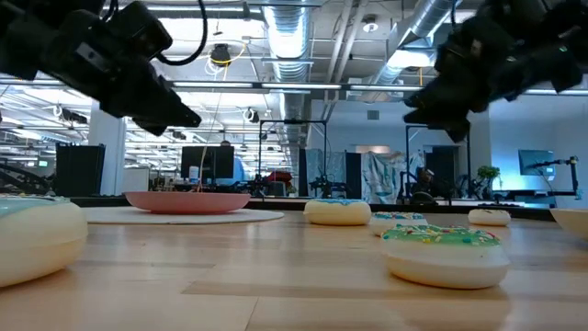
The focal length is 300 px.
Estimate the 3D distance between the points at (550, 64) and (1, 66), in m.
0.618
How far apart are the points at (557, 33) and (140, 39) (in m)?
0.508
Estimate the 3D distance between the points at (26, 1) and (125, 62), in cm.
14.5
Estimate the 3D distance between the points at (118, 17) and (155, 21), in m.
0.035
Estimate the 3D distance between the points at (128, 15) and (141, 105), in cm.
9.5
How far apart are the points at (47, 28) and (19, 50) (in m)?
0.036
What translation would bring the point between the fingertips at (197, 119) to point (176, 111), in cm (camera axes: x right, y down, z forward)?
-1.9, -0.7, -0.9
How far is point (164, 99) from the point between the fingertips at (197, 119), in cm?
3.7
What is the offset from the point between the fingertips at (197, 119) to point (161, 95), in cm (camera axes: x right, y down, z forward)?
-3.4, -2.3, -1.1
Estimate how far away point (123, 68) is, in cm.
28.4
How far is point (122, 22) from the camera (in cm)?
30.2
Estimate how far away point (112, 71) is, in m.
0.279
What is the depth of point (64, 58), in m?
0.223
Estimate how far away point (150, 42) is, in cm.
33.0
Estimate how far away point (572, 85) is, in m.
0.377
